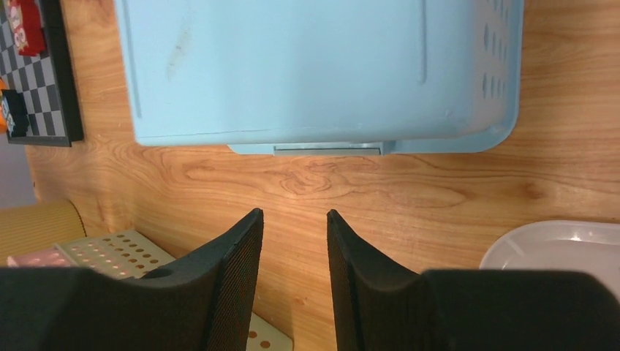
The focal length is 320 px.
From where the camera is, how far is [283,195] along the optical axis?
24.5 centimetres

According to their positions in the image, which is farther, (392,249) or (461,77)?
(392,249)

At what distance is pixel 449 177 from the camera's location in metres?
0.172

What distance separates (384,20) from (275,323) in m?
0.260

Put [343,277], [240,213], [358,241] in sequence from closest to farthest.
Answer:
[343,277] < [358,241] < [240,213]

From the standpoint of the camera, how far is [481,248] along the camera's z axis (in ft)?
0.553

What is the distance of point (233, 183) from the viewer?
27.7 centimetres

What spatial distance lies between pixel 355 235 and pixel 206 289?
5.6 centimetres

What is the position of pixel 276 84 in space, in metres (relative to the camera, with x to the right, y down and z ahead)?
(-0.012, -0.035, 0.124)

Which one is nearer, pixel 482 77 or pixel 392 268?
pixel 392 268

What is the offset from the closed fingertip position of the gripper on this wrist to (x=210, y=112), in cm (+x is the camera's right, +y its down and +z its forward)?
(-4.0, -4.8, 0.0)

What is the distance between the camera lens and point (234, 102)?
0.139m

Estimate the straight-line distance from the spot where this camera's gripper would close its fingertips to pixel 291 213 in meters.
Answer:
0.096

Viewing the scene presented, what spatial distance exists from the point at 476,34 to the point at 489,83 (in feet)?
0.086

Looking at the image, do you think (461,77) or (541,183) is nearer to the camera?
(461,77)

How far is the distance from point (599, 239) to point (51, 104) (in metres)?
0.598

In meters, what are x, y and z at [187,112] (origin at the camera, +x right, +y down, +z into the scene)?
(-0.061, -0.031, 0.159)

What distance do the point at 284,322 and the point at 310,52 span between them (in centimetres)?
23.4

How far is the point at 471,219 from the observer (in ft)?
0.554

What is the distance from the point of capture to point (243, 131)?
140 millimetres

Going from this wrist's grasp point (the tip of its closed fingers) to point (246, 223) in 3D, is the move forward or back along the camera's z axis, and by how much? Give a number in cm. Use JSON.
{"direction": "back", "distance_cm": 3.0}

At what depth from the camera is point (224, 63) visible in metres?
0.138

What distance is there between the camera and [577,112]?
0.136 meters

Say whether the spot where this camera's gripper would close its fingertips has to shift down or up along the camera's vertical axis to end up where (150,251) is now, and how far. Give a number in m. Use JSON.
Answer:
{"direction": "down", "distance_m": 0.068}

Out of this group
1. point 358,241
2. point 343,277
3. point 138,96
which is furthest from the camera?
point 138,96

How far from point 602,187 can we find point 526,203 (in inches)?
1.11

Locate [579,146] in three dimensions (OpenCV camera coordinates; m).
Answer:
(0.121, -0.012, 0.138)
